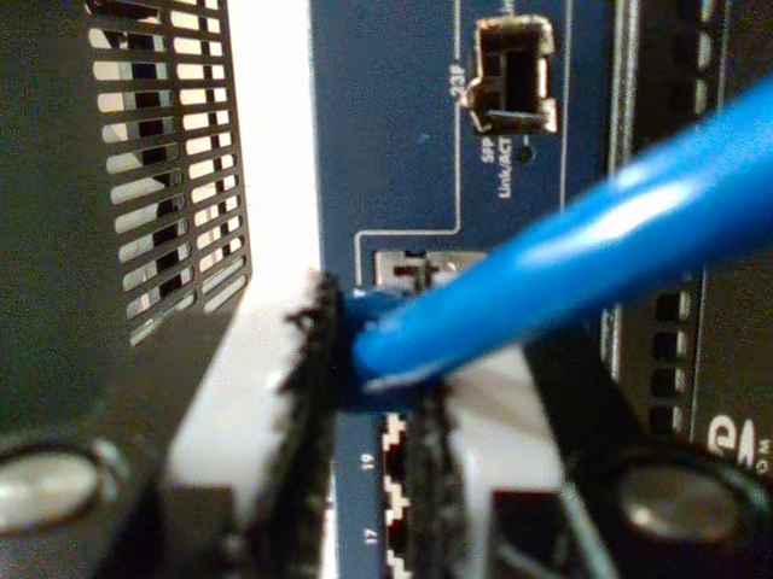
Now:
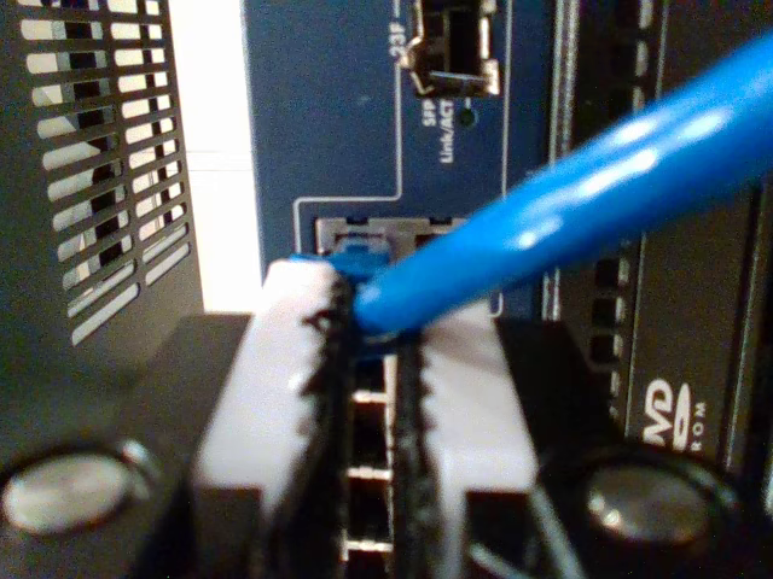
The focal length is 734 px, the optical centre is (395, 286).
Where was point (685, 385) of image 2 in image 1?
[748, 421]
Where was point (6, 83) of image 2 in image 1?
[78, 122]
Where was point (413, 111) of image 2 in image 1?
[472, 148]
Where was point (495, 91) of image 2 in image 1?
[553, 128]
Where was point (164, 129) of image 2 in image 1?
[225, 165]
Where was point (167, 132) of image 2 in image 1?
[227, 167]
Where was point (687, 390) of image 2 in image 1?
[751, 426]
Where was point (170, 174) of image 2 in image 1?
[230, 208]
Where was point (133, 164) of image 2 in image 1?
[195, 198]
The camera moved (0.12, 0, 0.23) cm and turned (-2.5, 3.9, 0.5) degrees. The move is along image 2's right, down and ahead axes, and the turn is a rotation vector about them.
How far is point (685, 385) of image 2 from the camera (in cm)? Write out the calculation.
Same point in image 1: (748, 421)
Lens distortion: small
With the camera's turn undone = (748, 421) rotated by (2.5, -3.9, -0.5) degrees = (687, 382)
Disparity in y = 382 − 385 = -3 px, too small to triangulate
Depth by eye ≈ 10.6 cm
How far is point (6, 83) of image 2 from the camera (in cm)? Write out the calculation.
Same point in image 1: (78, 122)
Lens distortion: small
With the camera's turn undone = (78, 122) rotated by (2.5, -3.9, -0.5) degrees = (11, 85)
Disparity in x = 11 − 6 = 5 px, too small to triangulate
Depth by eye ≈ 29.8 cm
